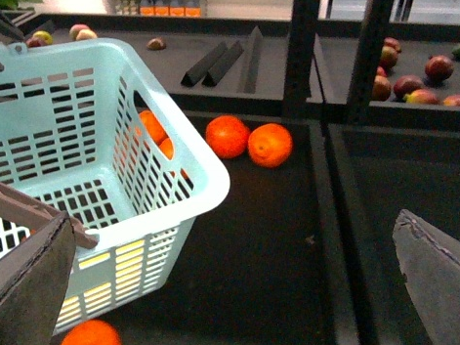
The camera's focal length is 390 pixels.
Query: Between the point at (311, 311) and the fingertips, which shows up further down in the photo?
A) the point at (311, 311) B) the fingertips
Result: A) the point at (311, 311)
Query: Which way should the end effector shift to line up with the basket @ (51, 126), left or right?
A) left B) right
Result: A) left
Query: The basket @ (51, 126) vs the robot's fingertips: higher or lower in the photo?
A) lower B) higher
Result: B) higher
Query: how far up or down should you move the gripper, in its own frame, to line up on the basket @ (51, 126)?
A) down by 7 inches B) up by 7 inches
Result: A) down by 7 inches
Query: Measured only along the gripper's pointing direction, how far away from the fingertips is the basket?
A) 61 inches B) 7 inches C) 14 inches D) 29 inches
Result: C) 14 inches
